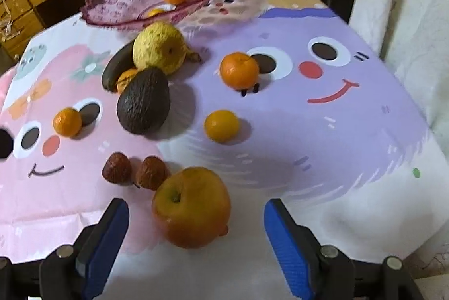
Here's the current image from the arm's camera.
> Is a gripper opening of 10 cm wide enough to fit around the apple at column 192, row 206? (Y/N)
Y.
> Where is the apple at column 192, row 206 vertically in the frame compared to the avocado at column 144, row 101, up or down?
Down.
> From this view, does the avocado at column 144, row 101 appear wider than 3 cm? (Y/N)
Y.
